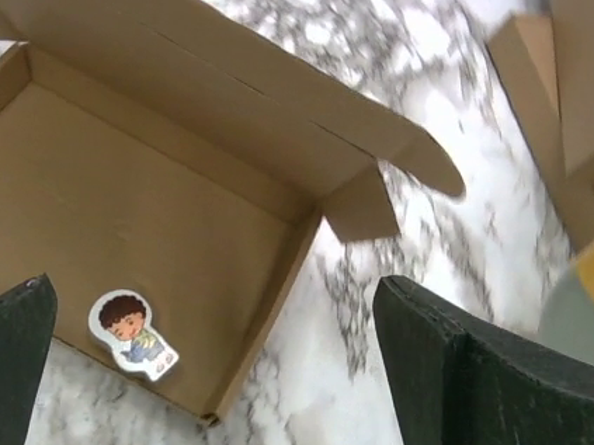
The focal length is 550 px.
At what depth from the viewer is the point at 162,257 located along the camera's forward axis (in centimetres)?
30.6

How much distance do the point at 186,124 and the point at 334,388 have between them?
0.547 ft

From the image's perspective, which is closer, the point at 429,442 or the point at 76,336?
the point at 429,442

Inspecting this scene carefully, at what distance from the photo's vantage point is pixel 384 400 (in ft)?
1.03

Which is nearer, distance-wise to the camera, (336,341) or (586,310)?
(586,310)

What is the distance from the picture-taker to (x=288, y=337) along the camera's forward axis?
311mm

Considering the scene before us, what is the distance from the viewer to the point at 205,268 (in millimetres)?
311

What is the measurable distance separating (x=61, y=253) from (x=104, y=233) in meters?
0.03

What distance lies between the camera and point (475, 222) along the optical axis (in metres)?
0.39

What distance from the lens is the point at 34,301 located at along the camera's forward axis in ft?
0.42

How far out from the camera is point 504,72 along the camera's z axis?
45.9 centimetres

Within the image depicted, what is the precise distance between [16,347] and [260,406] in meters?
0.19

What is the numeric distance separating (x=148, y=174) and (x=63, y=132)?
57mm

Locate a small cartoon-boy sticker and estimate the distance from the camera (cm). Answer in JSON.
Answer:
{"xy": [131, 334], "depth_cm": 26.7}

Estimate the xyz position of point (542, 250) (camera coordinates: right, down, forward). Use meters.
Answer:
(0.168, 0.019, 0.398)

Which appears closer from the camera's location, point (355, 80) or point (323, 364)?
point (323, 364)

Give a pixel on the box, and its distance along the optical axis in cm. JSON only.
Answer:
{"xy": [68, 195], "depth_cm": 30.3}

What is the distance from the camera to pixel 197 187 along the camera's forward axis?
1.090 feet

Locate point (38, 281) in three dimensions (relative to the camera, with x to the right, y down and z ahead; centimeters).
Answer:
(-6.5, 1.5, 13.4)
